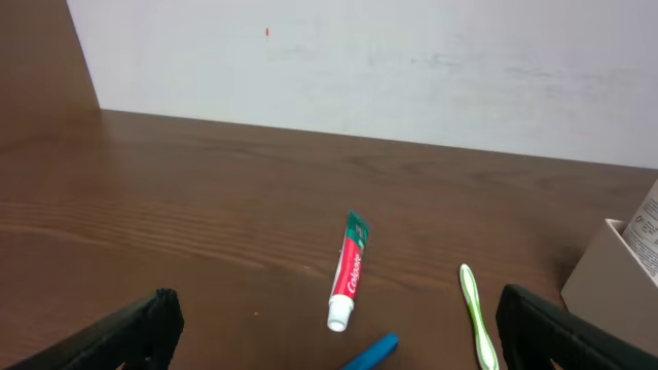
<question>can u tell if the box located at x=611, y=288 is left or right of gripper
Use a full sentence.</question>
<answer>With respect to the fingers, the box located at x=611, y=288 is located on the right.</answer>
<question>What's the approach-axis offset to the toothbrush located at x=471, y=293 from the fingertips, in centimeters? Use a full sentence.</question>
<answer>The along-axis distance from the fingertips to the toothbrush located at x=471, y=293 works out to 16.3 cm.</answer>
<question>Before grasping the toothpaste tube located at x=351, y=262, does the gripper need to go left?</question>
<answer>nope</answer>
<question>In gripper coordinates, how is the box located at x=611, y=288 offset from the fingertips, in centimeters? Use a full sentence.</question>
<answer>In the end effector's own frame, reaching the box located at x=611, y=288 takes a move of 21.2 cm right, 10.8 cm down and 12.1 cm forward.</answer>
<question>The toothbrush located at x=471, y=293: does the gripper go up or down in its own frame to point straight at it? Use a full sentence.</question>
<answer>For pointing at the toothbrush located at x=471, y=293, the required vertical shift in the gripper's own frame is down.</answer>
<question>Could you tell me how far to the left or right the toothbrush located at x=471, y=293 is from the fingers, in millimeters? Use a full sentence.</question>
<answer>The TCP must translate sideways to align with the toothbrush located at x=471, y=293, by 130 mm right.</answer>
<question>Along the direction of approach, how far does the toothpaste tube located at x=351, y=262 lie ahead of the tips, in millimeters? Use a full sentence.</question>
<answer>Along the gripper's pointing direction, the toothpaste tube located at x=351, y=262 lies ahead of the fingertips by 181 mm.</answer>
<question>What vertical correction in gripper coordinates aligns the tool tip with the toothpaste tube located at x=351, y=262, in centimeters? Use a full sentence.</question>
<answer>The up/down move of the end effector in its own frame that lines it up with the toothpaste tube located at x=351, y=262 is 13.1 cm down.</answer>
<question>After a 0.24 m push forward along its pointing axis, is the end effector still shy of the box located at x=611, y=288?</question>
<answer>nope</answer>
